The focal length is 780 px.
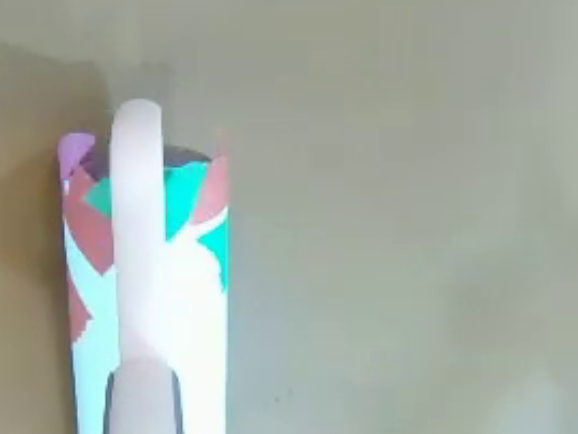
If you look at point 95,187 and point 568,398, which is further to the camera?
point 568,398

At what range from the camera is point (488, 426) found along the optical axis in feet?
1.496

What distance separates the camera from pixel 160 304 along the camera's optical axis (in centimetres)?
15.7

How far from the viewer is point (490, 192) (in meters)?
0.399

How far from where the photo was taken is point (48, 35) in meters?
0.208

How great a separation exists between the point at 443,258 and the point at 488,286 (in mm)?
54

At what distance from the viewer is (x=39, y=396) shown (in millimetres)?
227

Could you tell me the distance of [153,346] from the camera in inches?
6.23

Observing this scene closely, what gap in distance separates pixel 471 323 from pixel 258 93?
0.204 m

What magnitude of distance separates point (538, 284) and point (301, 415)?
0.691 ft

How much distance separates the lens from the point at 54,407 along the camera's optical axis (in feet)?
0.759

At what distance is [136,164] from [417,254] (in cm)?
22.4

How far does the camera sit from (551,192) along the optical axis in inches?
17.84

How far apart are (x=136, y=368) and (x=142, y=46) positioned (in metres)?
0.114

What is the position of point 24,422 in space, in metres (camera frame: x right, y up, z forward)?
(-0.080, -0.063, 0.224)

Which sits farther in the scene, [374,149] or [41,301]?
[374,149]

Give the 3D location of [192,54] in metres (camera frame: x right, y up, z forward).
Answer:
(-0.030, 0.052, 0.246)

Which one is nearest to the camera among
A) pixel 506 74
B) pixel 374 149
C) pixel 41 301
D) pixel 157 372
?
pixel 157 372

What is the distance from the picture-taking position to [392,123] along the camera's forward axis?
32.7cm

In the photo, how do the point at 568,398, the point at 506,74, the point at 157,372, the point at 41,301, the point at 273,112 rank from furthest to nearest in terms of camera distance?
the point at 568,398, the point at 506,74, the point at 273,112, the point at 41,301, the point at 157,372

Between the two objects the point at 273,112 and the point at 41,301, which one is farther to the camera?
the point at 273,112

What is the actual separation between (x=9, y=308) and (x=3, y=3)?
0.087 meters

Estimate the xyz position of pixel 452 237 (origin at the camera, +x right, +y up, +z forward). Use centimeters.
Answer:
(8.0, -0.9, 37.9)
